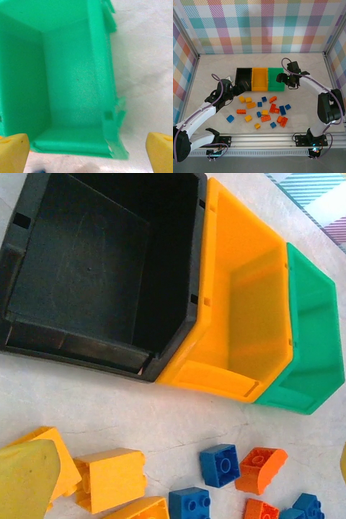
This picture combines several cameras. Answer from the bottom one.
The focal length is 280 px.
fingertips—the orange-red brick at (261,468) distance?
(a) 22.6 cm (b) 39.1 cm
a
how far left-right is the blue brick at (221,465) relative to the hand
(a) left: 2.2 cm (b) right: 2.2 cm
b
distance from camera to the blue brick at (221,465)?
(a) 54.2 cm (b) 110.4 cm (c) 13.1 cm (d) 26.6 cm
d
